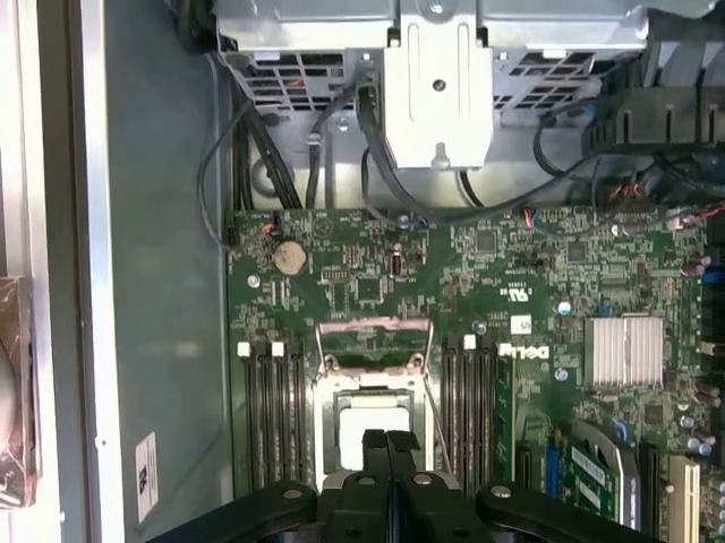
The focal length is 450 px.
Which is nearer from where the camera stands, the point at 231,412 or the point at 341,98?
the point at 341,98

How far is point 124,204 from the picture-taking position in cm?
16.2

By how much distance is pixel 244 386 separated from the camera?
0.288 metres

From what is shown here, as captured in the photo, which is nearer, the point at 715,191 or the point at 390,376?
the point at 715,191

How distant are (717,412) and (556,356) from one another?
110 millimetres

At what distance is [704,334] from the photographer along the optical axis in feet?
0.947

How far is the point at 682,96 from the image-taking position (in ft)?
0.681

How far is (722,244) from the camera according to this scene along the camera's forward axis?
279 mm

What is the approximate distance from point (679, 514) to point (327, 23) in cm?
35.2

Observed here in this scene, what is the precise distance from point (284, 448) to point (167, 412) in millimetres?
111

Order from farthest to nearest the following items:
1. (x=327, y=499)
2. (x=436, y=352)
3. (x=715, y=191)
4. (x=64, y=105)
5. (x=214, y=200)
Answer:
(x=436, y=352), (x=214, y=200), (x=715, y=191), (x=64, y=105), (x=327, y=499)

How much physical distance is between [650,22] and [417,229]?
0.153 meters

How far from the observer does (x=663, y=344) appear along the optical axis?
0.284 metres

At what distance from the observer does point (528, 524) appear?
0.097 metres

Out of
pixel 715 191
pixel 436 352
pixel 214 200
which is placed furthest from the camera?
pixel 436 352

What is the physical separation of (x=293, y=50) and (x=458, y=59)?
7.4cm

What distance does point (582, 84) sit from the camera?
0.246m

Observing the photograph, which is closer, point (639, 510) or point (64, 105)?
point (64, 105)

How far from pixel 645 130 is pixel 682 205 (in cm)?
10.4

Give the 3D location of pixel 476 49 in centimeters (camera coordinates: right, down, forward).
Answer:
(5.2, -10.3, 19.9)

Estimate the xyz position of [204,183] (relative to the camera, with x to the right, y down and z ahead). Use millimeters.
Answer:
(-87, -53, 251)

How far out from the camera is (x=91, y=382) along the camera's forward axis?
0.136 metres

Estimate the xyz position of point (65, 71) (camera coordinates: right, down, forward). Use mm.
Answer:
(-86, -60, 129)
